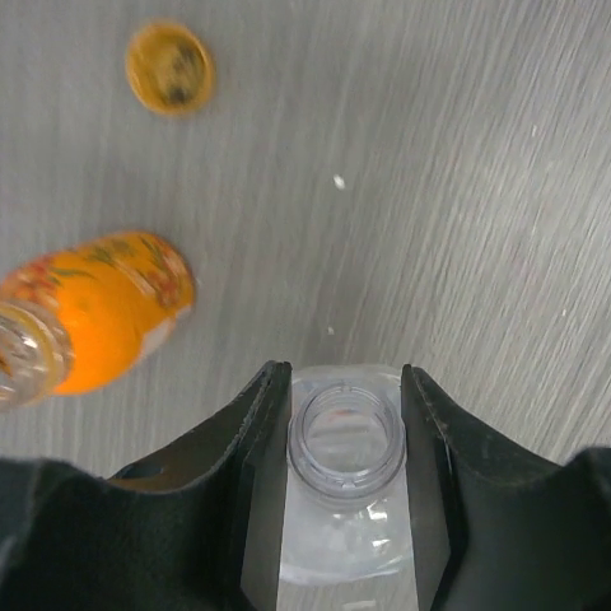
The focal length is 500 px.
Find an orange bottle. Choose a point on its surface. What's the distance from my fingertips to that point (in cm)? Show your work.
Where the fingertips would meet: at (346, 369), depth: about 14.9 cm
Orange bottle: at (78, 315), depth: about 19.6 cm
Ahead = object depth - fingertip depth = 19.6 - 14.9 = 4.7 cm
Right of the fingertips: about -10.7 cm
Down from the fingertips: about -1.6 cm
Straight-line distance = sqrt(ahead^2 + right^2 + down^2) = sqrt(4.7^2 + (-10.7)^2 + (-1.6)^2) = 11.8 cm
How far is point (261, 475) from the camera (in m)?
0.093
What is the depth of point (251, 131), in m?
0.250
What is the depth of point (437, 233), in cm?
25.6
